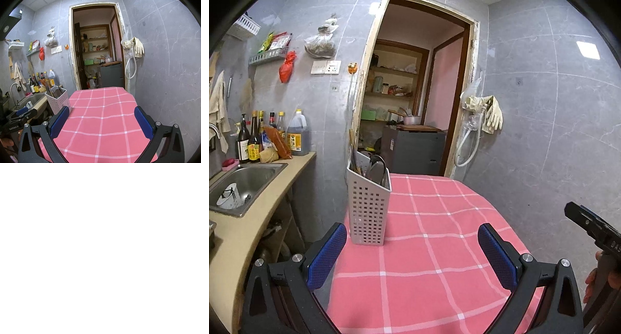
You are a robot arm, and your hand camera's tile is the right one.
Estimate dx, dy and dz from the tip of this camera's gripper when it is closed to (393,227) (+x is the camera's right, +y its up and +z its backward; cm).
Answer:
(-4.7, -8.4, -24.8)

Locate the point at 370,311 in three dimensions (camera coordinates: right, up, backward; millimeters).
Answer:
(-61, -192, -163)

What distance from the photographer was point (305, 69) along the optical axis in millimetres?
576

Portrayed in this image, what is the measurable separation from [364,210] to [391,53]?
239.5cm

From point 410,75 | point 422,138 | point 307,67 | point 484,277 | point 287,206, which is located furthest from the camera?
point 410,75

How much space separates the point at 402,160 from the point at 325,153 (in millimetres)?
726

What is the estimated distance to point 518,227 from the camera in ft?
2.349

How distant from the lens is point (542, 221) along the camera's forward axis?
1.884 feet

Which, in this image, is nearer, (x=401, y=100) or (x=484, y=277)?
(x=484, y=277)

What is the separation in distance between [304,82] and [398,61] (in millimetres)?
1736

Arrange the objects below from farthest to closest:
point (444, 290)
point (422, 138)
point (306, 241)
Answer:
point (422, 138), point (306, 241), point (444, 290)

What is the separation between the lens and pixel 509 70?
2.301ft

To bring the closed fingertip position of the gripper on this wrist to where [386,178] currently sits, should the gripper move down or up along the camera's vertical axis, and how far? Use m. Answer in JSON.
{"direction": "up", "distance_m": 0.036}

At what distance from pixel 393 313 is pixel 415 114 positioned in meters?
2.225

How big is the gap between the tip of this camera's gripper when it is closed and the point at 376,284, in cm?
17.2

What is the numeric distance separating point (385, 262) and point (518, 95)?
40.43 inches

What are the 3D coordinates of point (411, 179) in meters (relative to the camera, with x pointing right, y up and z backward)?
(-0.004, -0.001, -0.631)

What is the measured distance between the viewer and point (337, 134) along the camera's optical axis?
0.816 m

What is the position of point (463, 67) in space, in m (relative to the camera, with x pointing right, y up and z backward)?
(0.388, 0.844, -0.935)

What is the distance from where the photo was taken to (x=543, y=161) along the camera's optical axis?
0.589 meters

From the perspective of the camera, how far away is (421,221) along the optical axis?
1.375ft

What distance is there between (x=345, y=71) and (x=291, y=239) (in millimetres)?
1161

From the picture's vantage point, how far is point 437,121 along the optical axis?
170.5 cm

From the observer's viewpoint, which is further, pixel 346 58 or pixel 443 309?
pixel 346 58

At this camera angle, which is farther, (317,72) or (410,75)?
(410,75)

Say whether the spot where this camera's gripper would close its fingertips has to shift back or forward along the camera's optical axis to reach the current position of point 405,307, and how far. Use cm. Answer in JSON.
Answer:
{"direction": "forward", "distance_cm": 4.9}

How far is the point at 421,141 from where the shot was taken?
1.412m
